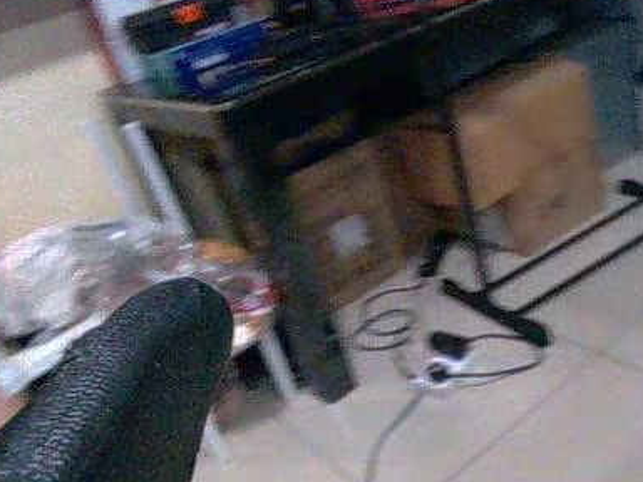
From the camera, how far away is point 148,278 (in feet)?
3.93

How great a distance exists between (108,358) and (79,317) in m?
1.53

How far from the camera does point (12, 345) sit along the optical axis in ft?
5.01

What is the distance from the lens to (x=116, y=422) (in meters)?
0.07

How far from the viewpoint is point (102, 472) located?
66 mm

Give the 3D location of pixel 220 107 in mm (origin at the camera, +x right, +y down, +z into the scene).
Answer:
(-166, -221, 1174)

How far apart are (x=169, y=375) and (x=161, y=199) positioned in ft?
4.83

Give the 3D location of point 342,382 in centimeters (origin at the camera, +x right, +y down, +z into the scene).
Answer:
(4.6, 29.7, 142.7)

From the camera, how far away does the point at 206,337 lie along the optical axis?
0.307 ft

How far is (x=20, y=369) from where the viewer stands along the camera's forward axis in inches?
56.76

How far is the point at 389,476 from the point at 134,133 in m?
0.85

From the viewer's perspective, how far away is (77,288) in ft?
4.94

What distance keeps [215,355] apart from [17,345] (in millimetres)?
1579

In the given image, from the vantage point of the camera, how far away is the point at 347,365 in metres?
1.42

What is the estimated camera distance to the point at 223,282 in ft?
4.17

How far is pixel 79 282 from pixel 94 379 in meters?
1.51

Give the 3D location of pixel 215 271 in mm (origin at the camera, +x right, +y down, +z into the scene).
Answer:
(-188, 57, 1259)
